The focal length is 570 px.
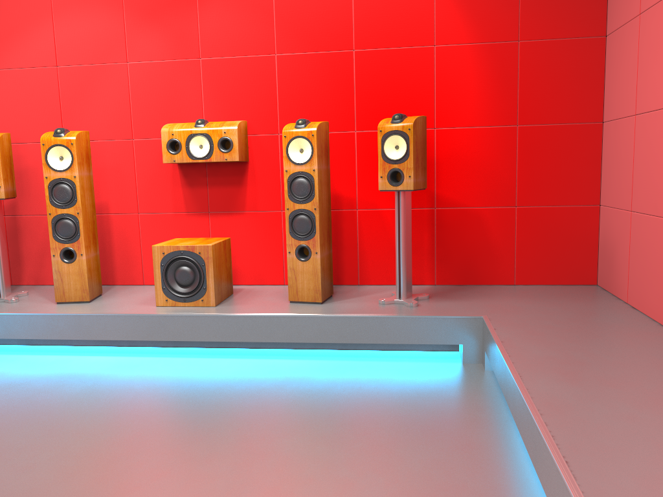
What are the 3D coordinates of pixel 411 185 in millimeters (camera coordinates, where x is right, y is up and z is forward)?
(431, 340, 3093)

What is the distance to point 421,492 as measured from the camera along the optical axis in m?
1.80

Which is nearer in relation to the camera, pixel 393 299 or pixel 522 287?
pixel 393 299

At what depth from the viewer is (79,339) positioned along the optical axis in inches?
128

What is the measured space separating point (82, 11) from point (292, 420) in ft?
10.0

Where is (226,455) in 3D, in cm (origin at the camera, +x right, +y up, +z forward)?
(-38, -75, 207)

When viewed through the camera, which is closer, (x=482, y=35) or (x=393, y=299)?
(x=393, y=299)

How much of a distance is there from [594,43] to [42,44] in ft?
11.6

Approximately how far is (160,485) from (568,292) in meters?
2.56

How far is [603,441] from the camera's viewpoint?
1588mm

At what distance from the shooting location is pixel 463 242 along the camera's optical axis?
12.0 feet

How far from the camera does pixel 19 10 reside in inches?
151

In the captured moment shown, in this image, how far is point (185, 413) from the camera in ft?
8.05

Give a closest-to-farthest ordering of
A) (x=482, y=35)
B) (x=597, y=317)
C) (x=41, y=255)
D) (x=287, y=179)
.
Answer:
1. (x=597, y=317)
2. (x=287, y=179)
3. (x=482, y=35)
4. (x=41, y=255)

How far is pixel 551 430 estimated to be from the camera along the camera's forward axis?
1.66 metres

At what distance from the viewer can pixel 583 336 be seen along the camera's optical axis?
2.54m

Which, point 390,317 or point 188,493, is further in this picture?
point 390,317

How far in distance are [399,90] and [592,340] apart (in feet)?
6.25

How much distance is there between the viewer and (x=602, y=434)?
163 centimetres

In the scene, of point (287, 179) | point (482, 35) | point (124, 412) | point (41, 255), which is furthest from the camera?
point (41, 255)

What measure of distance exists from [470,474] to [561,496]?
502mm

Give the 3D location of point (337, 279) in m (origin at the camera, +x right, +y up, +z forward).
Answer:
(0.04, -0.20, 3.81)

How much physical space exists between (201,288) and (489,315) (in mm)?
1599
